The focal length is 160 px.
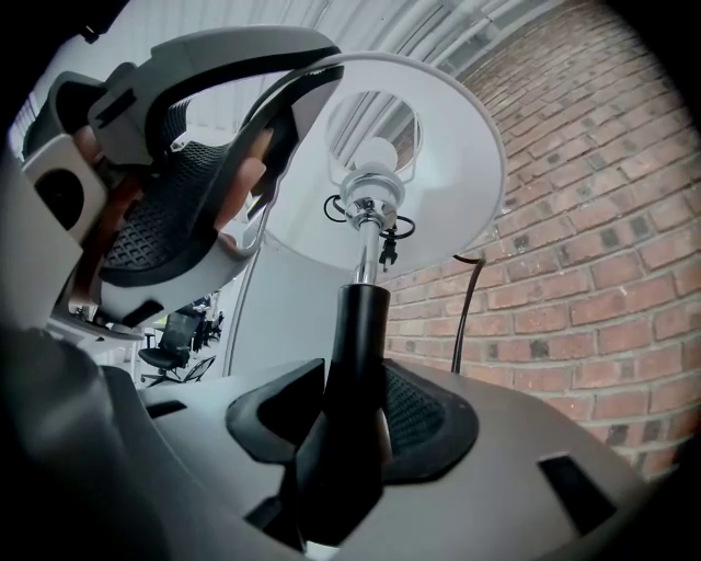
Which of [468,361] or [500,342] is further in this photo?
[468,361]

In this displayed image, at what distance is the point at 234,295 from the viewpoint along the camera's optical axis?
2.071 ft

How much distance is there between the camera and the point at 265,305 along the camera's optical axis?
68.3 cm

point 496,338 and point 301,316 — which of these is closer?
point 496,338

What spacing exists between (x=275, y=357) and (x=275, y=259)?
452 millimetres

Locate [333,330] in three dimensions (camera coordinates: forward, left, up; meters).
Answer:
(0.809, 0.090, -0.258)

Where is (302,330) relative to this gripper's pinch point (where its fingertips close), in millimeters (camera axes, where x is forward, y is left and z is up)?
(629, 219, -186)

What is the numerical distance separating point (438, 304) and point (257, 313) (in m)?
0.702

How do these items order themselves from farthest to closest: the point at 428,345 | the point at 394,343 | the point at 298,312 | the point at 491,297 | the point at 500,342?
the point at 298,312
the point at 394,343
the point at 428,345
the point at 491,297
the point at 500,342

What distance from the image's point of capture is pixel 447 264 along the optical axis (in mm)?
472

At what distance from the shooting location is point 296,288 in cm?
76.7

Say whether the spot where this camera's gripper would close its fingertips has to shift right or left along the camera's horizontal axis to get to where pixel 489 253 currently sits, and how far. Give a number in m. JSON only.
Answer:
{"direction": "right", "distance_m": 0.366}

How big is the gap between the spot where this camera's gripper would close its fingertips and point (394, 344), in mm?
539

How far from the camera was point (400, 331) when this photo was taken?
0.578m

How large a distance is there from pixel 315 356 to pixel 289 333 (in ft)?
0.549

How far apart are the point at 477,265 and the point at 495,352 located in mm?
223

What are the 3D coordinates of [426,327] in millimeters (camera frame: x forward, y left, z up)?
(483, -237, -151)

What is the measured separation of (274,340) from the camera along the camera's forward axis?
2.181 ft

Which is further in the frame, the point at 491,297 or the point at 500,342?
the point at 491,297

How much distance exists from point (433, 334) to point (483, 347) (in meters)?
0.155

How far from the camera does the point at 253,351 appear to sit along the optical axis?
611 millimetres

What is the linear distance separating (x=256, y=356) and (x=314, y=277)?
45.5cm

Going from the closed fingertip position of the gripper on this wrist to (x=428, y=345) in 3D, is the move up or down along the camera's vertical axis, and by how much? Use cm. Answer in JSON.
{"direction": "down", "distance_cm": 14.9}

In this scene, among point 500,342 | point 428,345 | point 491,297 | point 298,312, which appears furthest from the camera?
point 298,312

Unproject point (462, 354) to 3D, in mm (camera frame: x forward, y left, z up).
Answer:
(355, -285, -193)

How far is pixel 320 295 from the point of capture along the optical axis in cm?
81.9

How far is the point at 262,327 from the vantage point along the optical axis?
25.75 inches
